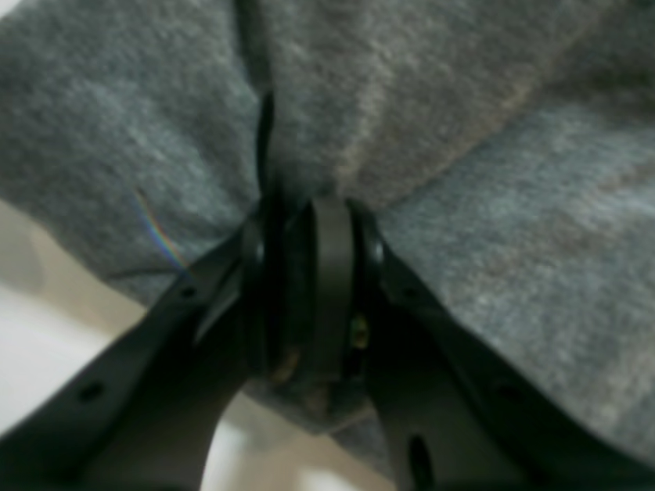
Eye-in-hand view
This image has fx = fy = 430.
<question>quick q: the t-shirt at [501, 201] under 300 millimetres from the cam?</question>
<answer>Yep</answer>
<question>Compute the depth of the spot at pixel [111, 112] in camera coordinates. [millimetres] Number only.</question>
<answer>92</answer>
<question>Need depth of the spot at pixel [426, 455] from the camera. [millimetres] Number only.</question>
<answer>72</answer>
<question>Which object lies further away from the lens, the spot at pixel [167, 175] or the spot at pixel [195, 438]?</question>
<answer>spot at pixel [167, 175]</answer>
